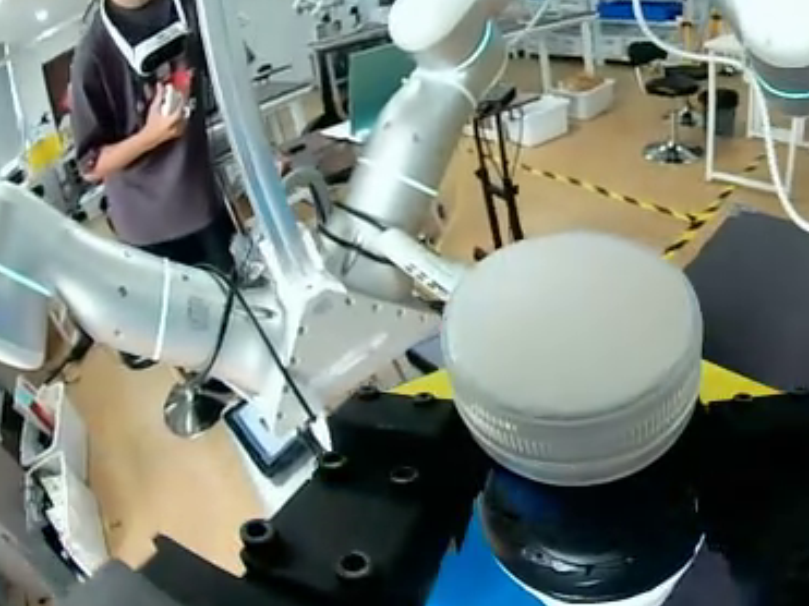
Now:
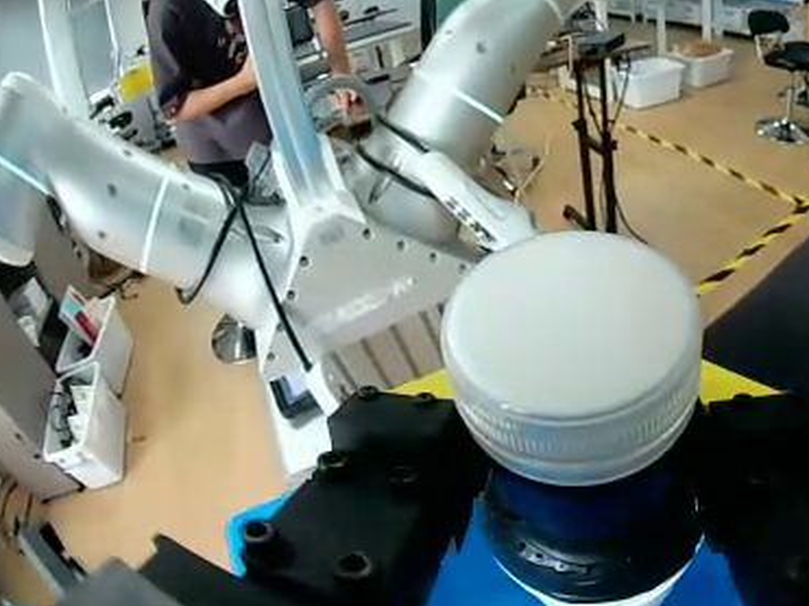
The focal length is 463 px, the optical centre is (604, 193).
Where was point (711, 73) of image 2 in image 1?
[596, 104]
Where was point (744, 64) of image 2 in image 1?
[627, 91]
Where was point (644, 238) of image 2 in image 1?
hidden
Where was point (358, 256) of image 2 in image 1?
[344, 321]
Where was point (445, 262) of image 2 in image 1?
[409, 316]
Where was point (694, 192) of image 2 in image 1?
[593, 221]
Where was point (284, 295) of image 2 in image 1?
[288, 362]
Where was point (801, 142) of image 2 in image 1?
[688, 162]
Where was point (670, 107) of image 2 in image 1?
[560, 142]
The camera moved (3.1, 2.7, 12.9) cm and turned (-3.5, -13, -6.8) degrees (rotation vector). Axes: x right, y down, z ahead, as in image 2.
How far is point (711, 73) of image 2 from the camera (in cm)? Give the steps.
Match in image 1: (596, 104)
Lens distortion: small
Corrected for the turn = (596, 104) rotated by (3.5, 13, 6.8) degrees = (716, 78)
Parallax in x = 716 - 711 = 5 px, too small to triangulate
Depth ≈ 301.0 cm
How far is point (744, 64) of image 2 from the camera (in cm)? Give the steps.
Match in image 1: (627, 91)
Lens distortion: too large to triangulate
Depth ≈ 346.5 cm
